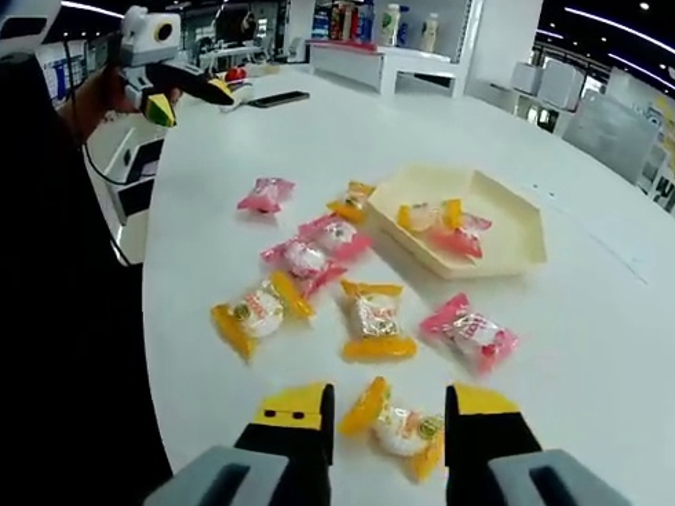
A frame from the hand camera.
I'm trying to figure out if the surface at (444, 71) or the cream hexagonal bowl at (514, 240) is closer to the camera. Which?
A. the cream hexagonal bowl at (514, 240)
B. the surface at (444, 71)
A.
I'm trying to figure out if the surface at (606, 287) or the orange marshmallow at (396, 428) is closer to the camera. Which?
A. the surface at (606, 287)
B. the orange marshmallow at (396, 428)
B.
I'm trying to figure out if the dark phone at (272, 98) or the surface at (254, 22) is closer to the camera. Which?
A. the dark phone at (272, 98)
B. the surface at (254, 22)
A.
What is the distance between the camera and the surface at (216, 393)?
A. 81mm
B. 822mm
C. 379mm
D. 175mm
D.
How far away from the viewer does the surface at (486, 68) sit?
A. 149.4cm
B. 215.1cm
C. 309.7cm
B.
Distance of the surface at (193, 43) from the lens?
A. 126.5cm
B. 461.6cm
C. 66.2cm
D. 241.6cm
B.
